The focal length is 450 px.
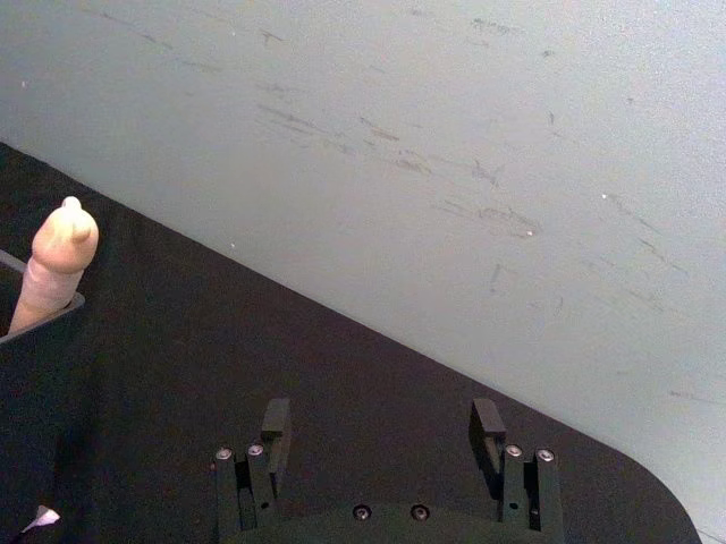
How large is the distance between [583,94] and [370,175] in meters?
0.181

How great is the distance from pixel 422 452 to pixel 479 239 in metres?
0.186

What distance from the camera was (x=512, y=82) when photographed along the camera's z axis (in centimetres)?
34.7

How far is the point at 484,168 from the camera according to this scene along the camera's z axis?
0.375m

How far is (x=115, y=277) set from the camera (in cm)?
37.6

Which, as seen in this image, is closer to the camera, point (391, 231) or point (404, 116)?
point (404, 116)

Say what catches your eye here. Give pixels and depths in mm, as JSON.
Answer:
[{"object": "spoon handle", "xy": [56, 265], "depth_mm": 142}]

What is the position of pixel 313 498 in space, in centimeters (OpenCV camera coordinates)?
(-2.9, 14.1, 27.6)

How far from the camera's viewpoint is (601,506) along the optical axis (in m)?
0.345

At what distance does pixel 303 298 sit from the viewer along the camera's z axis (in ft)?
1.476

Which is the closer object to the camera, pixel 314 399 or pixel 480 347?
pixel 314 399

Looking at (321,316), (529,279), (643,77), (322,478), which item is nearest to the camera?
(322,478)

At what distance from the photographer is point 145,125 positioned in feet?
1.498

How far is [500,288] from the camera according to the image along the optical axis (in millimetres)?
406

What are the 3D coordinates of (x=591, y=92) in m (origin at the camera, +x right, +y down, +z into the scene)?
(0.174, -0.136, 0.333)

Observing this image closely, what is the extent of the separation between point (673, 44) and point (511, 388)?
310 mm

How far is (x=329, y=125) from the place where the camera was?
0.401 meters

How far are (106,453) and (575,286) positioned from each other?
14.57 inches
